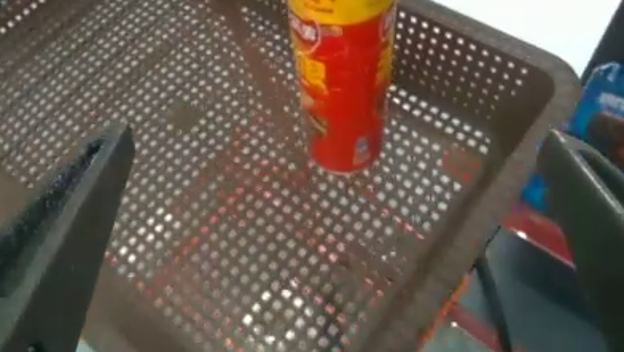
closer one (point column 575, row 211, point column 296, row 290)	Point column 575, row 211
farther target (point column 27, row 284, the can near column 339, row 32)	The can near column 339, row 32
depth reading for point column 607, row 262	10.3 cm
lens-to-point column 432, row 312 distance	32.3 cm
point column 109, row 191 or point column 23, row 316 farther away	Point column 109, row 191
